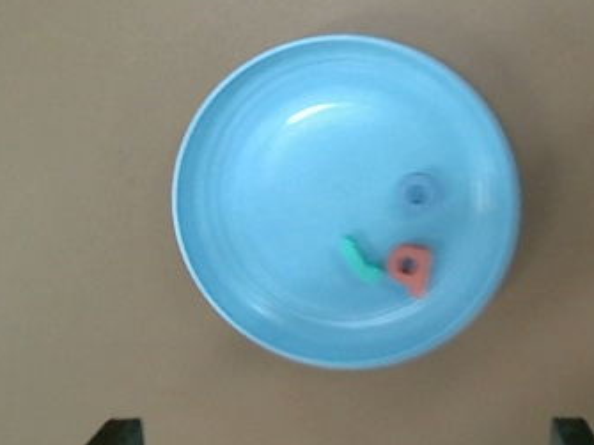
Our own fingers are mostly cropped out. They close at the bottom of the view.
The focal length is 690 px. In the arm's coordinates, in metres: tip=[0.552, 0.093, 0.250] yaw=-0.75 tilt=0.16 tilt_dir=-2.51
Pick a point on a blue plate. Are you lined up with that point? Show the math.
Blue plate: at (343, 148)
Going straight down, the gripper lands at: (389, 176)
Offset right in the image ≈ -0.026 m
Offset up in the image ≈ 0.018 m
Image right, in the arm's axes = (cos(yaw), sin(yaw)) = (cos(-0.75), sin(-0.75)) = (0.732, -0.682)
Image up, in the arm's axes = (-sin(yaw), cos(yaw)) = (0.682, 0.732)
Move = offset right · image right + offset up · image up = -0.026 · (0.732, -0.682) + 0.018 · (0.682, 0.732) = (-0.007, 0.031) m
Goal = tip + move = (0.552, 0.093) + (-0.007, 0.031) = (0.545, 0.124) m
Length of the move = √((-0.007)² + 0.031²) = 0.032 m
Lined up (within 0.02 m)? 0.032 ≥ 0.02, so no
